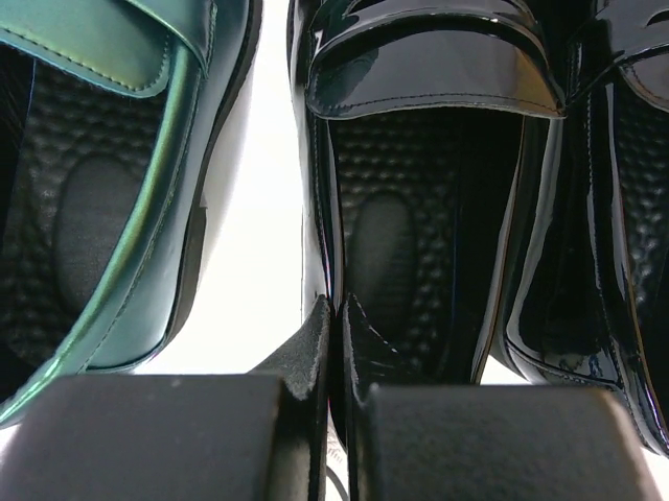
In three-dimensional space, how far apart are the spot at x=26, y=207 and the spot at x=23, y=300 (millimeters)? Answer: 38 millimetres.
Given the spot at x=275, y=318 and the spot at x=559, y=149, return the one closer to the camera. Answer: The spot at x=559, y=149.
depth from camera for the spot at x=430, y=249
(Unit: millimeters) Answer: 189 millimetres.
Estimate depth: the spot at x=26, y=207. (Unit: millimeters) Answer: 165 millimetres.
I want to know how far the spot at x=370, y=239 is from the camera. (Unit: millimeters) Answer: 188 millimetres.
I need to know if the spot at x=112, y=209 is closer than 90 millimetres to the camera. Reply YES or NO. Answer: NO.
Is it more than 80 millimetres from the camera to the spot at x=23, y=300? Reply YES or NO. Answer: YES.
